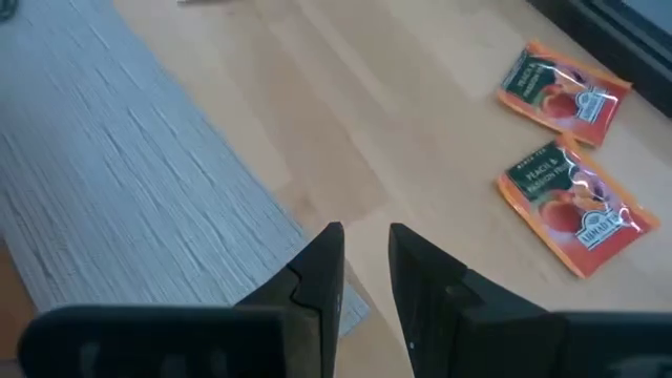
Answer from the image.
[request] does the orange peach-and-passion-fruit tea sachet at <561, 92> fall within 100 mm of gripper tips
Write 1 for yes and 0 for no.
[reply] 0
